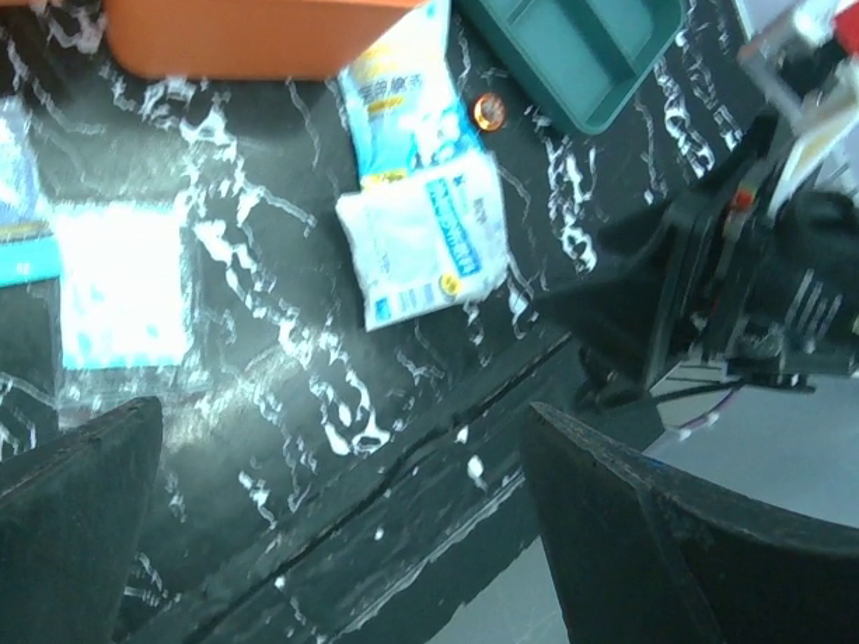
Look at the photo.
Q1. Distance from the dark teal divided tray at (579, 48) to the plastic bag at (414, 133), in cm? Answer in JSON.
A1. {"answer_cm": 18.7}

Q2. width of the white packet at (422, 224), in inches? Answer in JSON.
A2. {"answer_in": 4.3}

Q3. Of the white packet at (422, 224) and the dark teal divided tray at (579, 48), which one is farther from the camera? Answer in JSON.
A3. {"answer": "dark teal divided tray"}

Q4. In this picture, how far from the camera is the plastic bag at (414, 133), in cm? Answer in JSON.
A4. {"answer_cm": 40.5}

